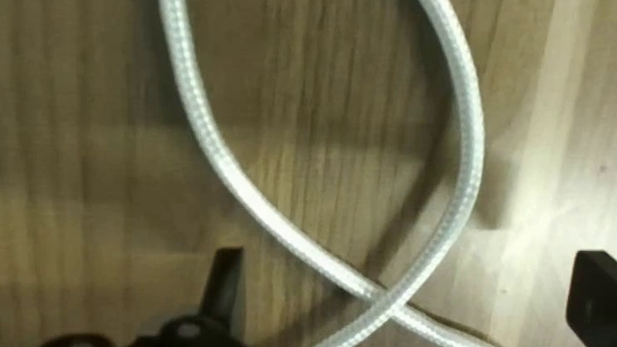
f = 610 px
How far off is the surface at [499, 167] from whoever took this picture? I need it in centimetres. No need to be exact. Around 18 cm.
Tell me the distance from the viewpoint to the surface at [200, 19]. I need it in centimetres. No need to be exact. It's 15 cm away.
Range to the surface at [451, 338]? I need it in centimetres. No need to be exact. The depth is 19 cm.
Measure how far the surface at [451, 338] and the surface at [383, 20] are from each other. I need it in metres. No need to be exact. They're about 0.10 m apart.
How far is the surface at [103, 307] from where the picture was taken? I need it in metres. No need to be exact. Around 0.18 m.
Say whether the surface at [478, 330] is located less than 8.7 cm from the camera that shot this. no
